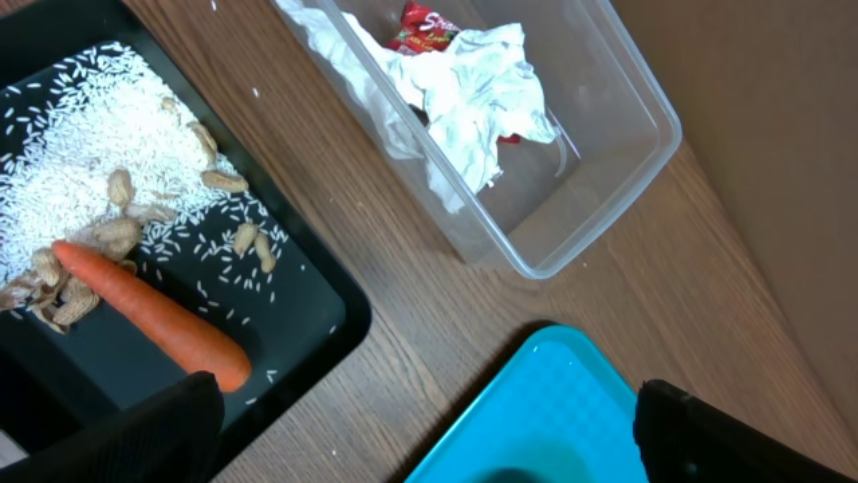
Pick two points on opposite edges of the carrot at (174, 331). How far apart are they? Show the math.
Physical span ≈ 13.7 cm
Edges: (52, 250), (246, 379)
Span in pixels = √((246 - 52)² + (379 - 250)²) = 233 px
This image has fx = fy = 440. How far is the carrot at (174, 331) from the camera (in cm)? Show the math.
Distance = focal length · physical span / span in pixels = 440 · 13.7 / 233 = 25.9 cm
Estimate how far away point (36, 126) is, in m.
0.267
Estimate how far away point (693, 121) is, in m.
0.463
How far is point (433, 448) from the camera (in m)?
0.336
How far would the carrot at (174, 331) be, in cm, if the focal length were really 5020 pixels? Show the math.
Distance = focal length · physical span / span in pixels = 5020 · 13.7 / 233 = 295.2 cm
